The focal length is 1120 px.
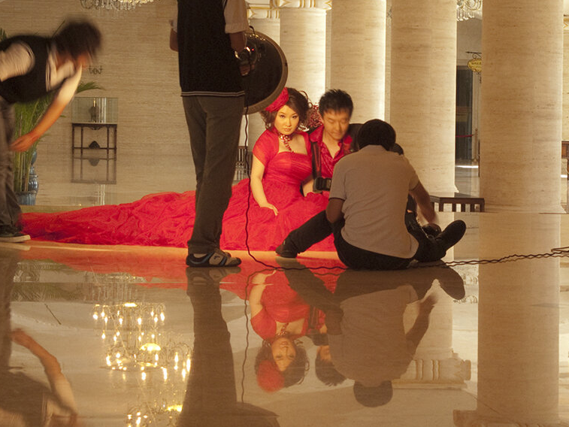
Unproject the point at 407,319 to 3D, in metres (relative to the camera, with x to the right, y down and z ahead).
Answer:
(0.51, 0.44, 4.64)

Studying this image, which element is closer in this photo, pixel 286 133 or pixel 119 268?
pixel 119 268

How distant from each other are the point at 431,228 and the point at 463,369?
306 centimetres

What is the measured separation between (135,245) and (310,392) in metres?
4.19

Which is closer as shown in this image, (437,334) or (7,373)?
(7,373)

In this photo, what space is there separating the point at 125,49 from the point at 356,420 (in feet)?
113

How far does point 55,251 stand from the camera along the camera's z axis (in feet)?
23.2

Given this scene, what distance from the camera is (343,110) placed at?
7473 mm

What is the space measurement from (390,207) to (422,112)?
43.5 feet

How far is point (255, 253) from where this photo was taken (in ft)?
23.1

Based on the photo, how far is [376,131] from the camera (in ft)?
19.8

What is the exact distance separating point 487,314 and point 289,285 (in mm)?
1202

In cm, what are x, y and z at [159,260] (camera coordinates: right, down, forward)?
(-73, 27, 666)

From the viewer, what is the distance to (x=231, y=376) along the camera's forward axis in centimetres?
359

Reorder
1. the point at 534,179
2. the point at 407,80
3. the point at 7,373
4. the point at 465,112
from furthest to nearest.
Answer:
the point at 465,112 > the point at 407,80 > the point at 534,179 > the point at 7,373

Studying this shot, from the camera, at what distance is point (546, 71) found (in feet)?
50.6

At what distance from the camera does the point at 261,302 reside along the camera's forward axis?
5.05m

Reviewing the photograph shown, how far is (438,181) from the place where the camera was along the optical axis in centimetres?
1912

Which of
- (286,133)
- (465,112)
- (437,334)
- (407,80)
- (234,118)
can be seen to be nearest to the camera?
(437,334)

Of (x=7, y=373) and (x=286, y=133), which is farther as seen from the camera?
(x=286, y=133)

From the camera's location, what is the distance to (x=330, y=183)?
7.43m

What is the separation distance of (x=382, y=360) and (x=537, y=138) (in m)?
12.2

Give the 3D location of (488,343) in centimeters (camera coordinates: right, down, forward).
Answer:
(76, 48, 415)
